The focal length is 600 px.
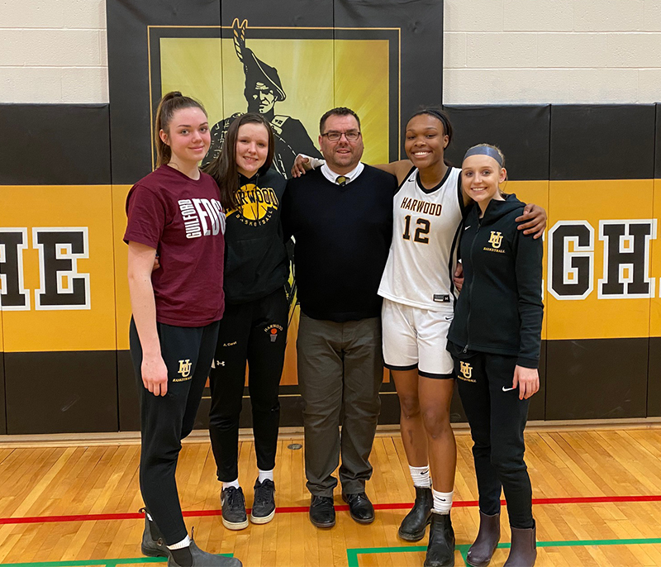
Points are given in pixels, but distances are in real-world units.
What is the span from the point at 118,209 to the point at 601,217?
2.87 metres

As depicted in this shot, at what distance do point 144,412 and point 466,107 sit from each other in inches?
98.1

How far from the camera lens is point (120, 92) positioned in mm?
3387

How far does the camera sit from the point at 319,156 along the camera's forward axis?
11.6 feet

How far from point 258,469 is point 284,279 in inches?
40.4

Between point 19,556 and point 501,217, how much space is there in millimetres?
2284

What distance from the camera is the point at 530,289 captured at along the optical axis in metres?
2.04

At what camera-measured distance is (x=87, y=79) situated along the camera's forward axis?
3.44 m

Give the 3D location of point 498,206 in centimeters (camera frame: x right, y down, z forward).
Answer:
(60, -27, 212)

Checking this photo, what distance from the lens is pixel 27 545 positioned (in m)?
2.47

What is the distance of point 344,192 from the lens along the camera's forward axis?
8.32 ft

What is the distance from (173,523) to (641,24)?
3708mm

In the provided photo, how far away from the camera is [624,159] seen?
359 cm

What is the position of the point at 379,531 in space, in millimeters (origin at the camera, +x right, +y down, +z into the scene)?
(210, 1059, 2559)

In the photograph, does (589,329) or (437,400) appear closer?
(437,400)

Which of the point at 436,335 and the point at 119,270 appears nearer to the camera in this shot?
the point at 436,335

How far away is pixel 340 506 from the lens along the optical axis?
2762 millimetres

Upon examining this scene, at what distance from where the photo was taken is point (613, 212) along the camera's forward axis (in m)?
3.62

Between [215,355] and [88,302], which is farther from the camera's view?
[88,302]

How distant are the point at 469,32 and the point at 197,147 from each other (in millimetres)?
2165

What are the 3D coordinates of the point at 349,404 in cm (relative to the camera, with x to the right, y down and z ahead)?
(8, 54, 265)
